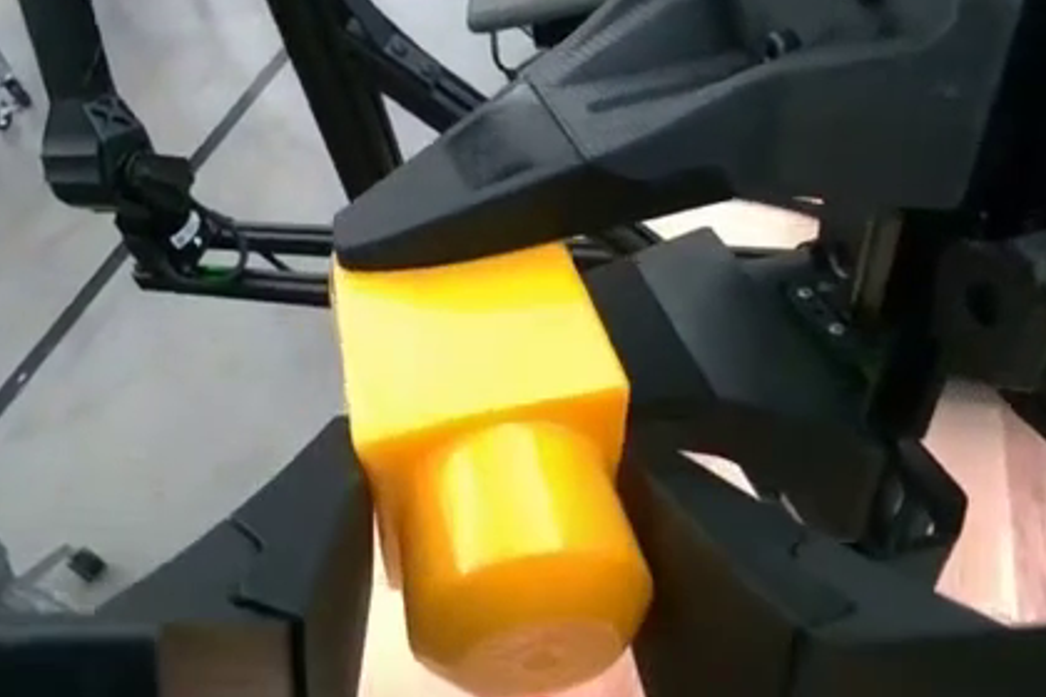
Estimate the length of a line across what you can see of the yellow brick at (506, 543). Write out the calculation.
Physical size ≈ 5.2 cm
Edges: (470, 262), (527, 696)
Apparent size = √((527 − 470)² + (696 − 262)²) = 438 px
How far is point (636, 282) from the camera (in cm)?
14.5
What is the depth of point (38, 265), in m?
2.44
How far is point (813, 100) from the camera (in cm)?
9.5
